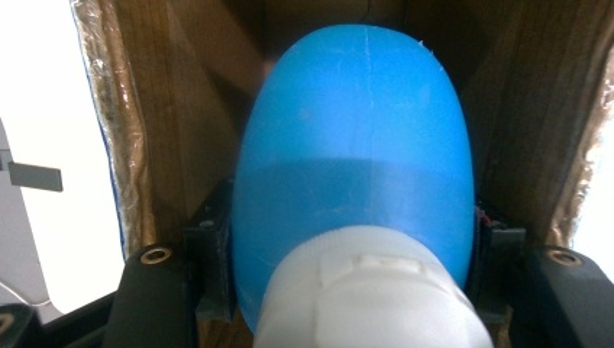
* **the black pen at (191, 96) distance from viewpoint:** no black pen visible
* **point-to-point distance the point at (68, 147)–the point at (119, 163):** 9.3 inches
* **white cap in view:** yes
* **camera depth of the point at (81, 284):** 12.1 inches
